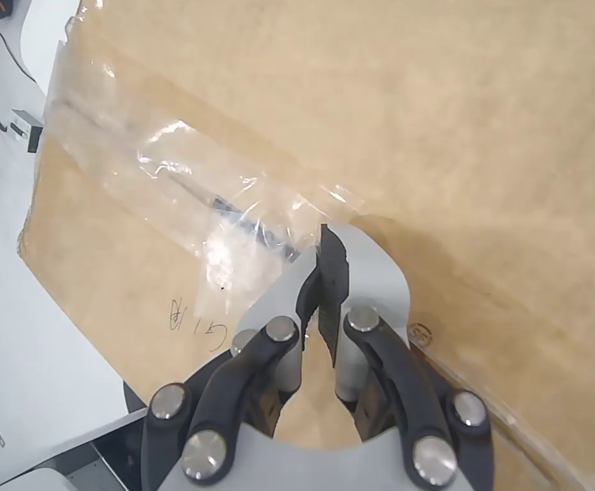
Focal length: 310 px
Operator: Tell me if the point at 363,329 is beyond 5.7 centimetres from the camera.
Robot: yes
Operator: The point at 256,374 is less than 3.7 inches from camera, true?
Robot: yes
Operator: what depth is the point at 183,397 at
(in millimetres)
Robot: Approximately 71 millimetres.
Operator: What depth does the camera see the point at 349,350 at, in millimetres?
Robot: Estimated at 80 millimetres.
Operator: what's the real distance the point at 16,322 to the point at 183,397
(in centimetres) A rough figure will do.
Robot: Somewhere around 239 centimetres.
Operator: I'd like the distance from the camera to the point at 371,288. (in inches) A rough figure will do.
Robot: About 3 inches.
